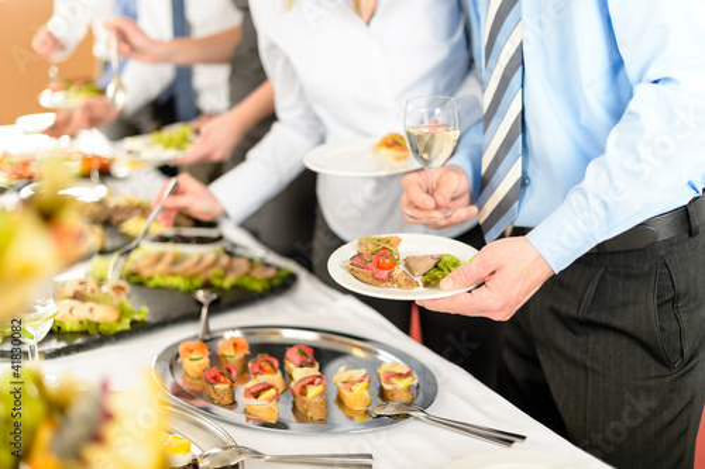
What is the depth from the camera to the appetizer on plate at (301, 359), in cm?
145.4
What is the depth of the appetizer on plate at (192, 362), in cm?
141.7
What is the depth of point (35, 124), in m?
3.430
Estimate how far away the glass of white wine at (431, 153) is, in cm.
144.1
